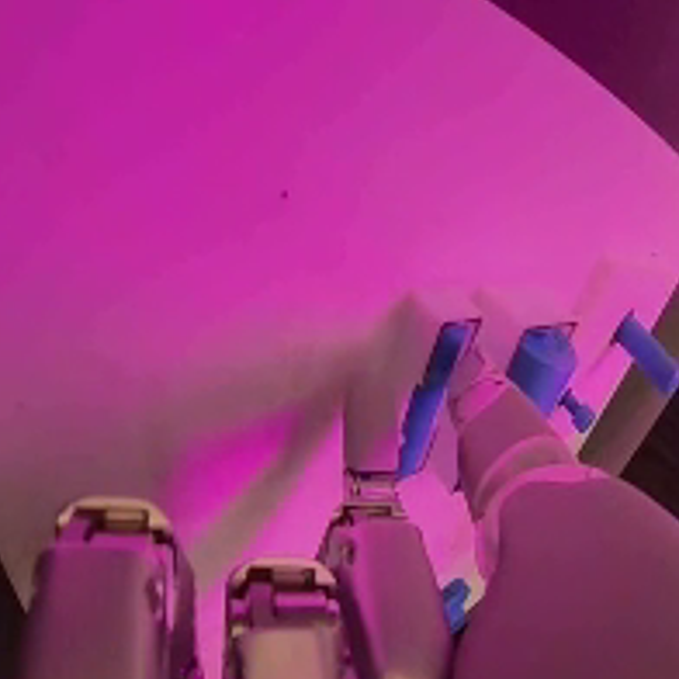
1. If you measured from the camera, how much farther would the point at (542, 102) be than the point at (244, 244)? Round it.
Just about 3 cm.
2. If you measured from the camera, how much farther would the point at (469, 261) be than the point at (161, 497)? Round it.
Just about 3 cm.
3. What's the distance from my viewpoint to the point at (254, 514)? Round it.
It's about 14 cm away.
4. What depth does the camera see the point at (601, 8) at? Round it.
I'd estimate 12 cm.
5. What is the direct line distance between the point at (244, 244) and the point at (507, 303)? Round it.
Close to 9 cm.
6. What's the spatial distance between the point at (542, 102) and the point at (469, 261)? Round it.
I get 4 cm.
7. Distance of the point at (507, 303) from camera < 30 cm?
Yep.
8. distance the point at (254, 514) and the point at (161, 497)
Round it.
I get 4 cm.
